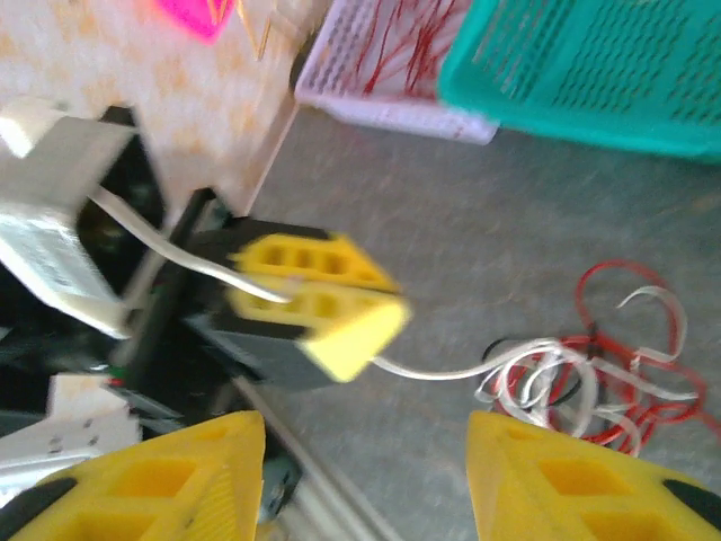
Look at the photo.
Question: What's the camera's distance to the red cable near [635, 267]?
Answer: 32.9 cm.

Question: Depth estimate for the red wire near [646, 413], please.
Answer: 30.1 cm.

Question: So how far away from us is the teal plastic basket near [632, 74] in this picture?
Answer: 36.4 cm.

